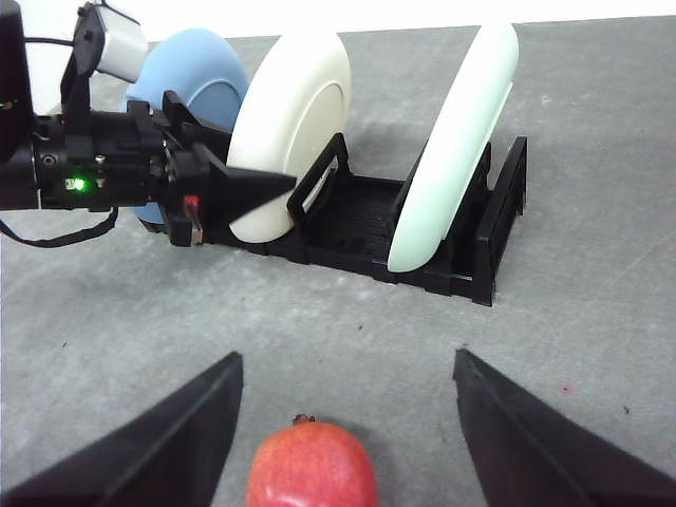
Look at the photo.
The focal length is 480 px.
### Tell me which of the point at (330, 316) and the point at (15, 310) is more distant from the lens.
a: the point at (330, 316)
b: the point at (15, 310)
b: the point at (15, 310)

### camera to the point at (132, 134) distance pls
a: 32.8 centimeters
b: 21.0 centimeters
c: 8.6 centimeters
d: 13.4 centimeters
a: 32.8 centimeters

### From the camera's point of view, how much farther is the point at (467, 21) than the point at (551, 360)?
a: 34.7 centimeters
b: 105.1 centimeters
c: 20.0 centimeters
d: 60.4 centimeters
a: 34.7 centimeters

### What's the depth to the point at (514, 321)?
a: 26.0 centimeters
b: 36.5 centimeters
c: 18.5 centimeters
b: 36.5 centimeters

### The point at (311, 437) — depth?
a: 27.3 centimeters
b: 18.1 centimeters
a: 27.3 centimeters

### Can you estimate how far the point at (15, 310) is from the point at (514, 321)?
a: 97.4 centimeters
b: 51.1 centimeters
b: 51.1 centimeters

